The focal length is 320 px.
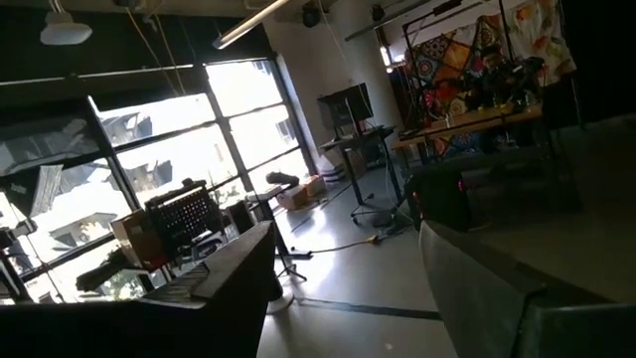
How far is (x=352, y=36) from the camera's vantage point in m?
5.375

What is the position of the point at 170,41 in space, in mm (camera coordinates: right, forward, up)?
(-2004, 4172, 1794)

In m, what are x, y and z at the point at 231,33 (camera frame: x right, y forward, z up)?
(-1.269, 4.372, 1.984)

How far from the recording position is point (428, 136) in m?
2.946

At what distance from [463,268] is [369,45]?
19.172 feet

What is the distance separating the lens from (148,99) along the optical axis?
393.6 cm

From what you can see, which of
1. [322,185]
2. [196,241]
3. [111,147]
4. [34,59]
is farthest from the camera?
[322,185]

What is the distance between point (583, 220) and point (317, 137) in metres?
4.067

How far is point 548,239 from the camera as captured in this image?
226.1 cm

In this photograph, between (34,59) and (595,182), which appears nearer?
(595,182)

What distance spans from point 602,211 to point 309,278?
7.730ft

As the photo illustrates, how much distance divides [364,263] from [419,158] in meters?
1.321

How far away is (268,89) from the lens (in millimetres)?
5603

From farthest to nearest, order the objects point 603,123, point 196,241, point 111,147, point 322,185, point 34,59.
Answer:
point 322,185 → point 603,123 → point 111,147 → point 34,59 → point 196,241

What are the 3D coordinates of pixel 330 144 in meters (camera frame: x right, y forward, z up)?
(0.071, 3.731, 0.397)

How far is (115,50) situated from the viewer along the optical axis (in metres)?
3.626

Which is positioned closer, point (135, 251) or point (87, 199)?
point (135, 251)

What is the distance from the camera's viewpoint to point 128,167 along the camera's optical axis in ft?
12.066

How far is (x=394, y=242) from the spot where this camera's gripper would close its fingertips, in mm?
3103

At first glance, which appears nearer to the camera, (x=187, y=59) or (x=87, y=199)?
(x=87, y=199)

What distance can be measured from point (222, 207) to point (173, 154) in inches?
77.51

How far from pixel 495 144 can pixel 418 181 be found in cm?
89.0

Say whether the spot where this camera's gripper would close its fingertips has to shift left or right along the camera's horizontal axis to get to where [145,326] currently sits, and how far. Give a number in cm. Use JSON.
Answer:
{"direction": "left", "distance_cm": 3.2}

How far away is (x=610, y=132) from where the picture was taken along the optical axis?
3.716 m

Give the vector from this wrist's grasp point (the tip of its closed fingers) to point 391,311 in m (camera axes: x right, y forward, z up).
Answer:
(0.433, 2.034, -0.863)

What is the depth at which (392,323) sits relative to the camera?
2026 mm

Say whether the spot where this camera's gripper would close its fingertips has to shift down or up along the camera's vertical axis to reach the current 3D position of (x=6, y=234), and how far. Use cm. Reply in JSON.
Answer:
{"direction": "down", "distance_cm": 16.2}
